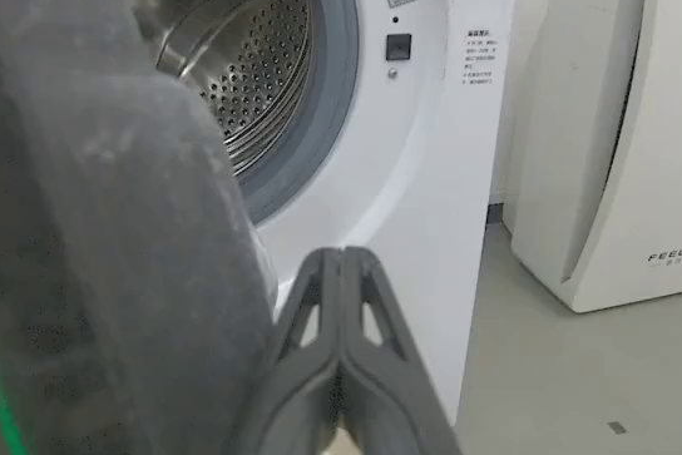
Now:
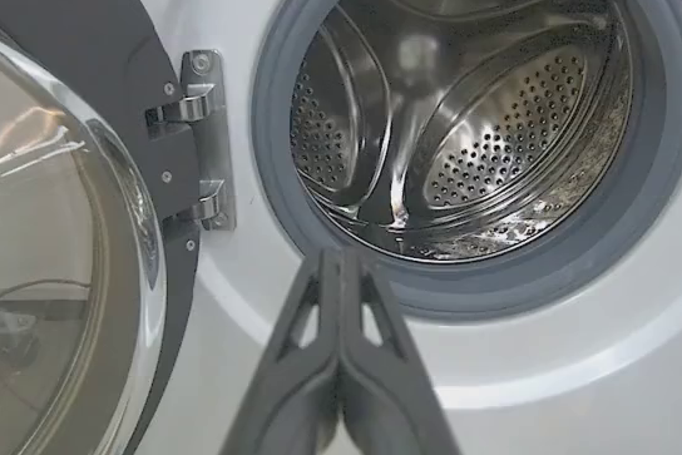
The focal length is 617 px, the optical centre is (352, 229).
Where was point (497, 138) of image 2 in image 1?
[235, 80]
